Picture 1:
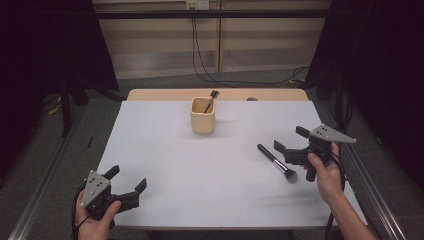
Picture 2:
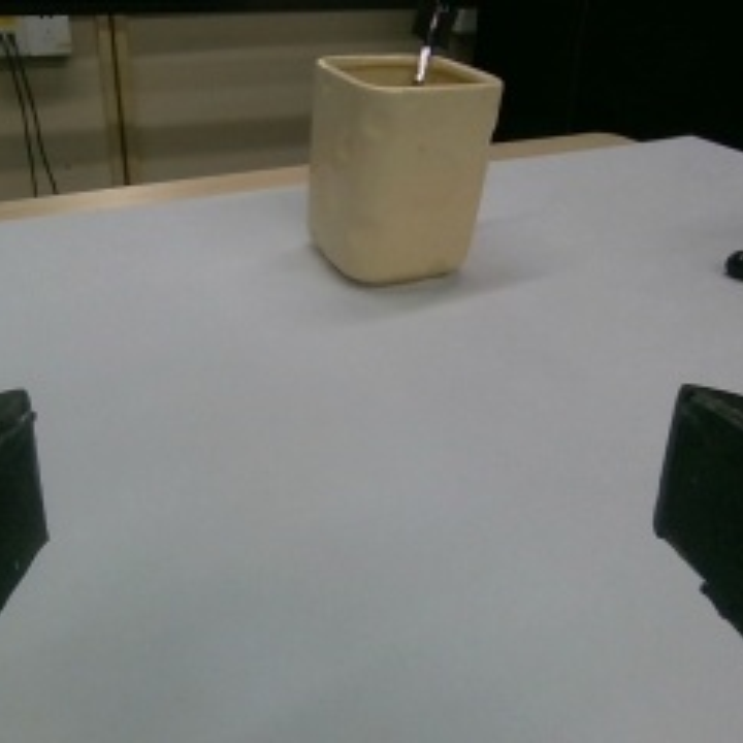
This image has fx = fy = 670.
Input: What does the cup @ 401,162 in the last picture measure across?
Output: Around 0.096m
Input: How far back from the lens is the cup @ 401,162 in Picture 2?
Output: Around 0.336m
